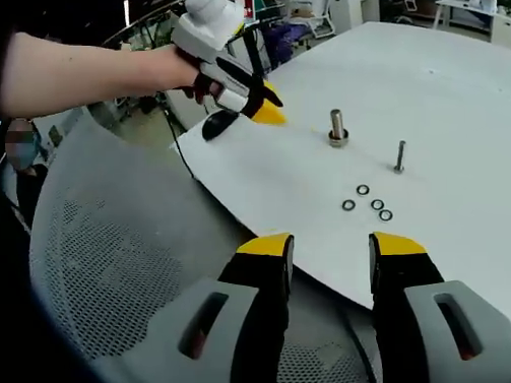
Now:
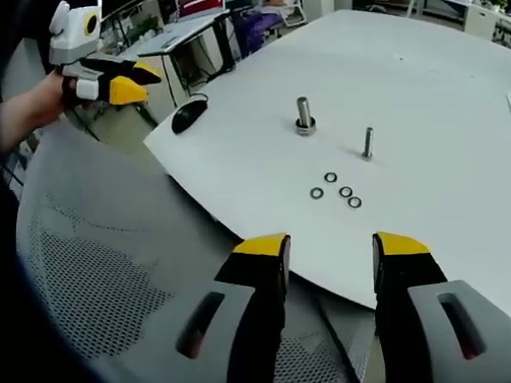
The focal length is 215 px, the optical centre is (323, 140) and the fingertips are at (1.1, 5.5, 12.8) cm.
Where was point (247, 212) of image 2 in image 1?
[276, 221]
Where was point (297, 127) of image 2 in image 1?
[329, 139]
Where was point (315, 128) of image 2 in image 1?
[347, 140]
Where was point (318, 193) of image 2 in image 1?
[350, 205]
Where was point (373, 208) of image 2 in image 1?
[403, 221]
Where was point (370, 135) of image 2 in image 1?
[403, 148]
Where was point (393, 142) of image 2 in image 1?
[424, 156]
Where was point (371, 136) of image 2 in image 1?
[404, 149]
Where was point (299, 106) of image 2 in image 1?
[332, 118]
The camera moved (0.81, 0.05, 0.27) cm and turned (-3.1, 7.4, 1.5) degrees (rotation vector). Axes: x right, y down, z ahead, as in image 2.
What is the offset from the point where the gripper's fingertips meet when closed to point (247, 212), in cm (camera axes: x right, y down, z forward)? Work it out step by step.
Match in image 1: (276, 221)
Lens distortion: small
With the camera's turn undone = (276, 221) rotated by (3.1, -7.4, -1.5) degrees = (249, 212)
Shift in x = 249 - 247 = 2 px, too small to triangulate
Depth by eye ≈ 28.0 cm
Right of the camera ≈ -10.8 cm
Down from the camera ≈ 10.3 cm
Offset = (right, down, depth) - fingertips = (-10.8, 10.3, 28.0) - (1.1, 5.5, 12.8) = (-11.9, 4.8, 15.2) cm
If I closed now, would that point be between the fingertips? no
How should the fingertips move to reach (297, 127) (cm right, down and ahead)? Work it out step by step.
Match in image 1: (329, 139)
Lens distortion: small
With the camera's turn undone = (329, 139) rotated by (3.1, -7.4, -1.5) degrees = (301, 128)
Shift in x = 301 - 297 = 4 px, too small to triangulate
Depth by eye ≈ 37.1 cm
Right of the camera = (x - centre x) · depth / focal length = (297 - 323) · 37.1 / 215 = -4.5 cm
Down from the camera = (y - centre y) · depth / focal length = (127 - 140) · 37.1 / 215 = -2.2 cm
Offset = (right, down, depth) - fingertips = (-4.5, -2.2, 37.1) - (1.1, 5.5, 12.8) = (-5.6, -7.7, 24.3) cm
If I closed now, would that point be between the fingertips? no
